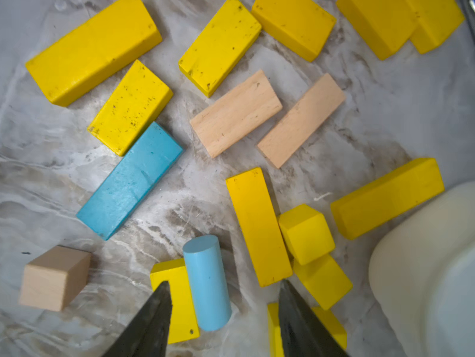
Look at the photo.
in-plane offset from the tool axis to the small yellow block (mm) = left: 37 / down: 73
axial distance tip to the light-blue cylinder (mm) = 37
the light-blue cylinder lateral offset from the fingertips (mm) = left: 15
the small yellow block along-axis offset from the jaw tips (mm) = 38
